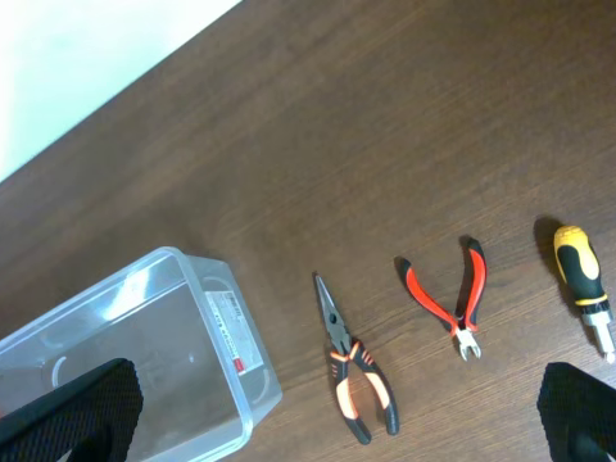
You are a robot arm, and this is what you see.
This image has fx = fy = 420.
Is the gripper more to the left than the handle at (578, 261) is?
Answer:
Yes.
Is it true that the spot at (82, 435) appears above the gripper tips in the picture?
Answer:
No.
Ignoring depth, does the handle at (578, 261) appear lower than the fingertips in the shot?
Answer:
No.
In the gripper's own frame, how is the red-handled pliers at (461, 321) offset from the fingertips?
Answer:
Right 112 millimeters; down 166 millimeters; forward 244 millimeters.
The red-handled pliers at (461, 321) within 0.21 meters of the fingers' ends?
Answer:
No.
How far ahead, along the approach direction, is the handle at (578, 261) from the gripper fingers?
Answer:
About 233 millimeters.
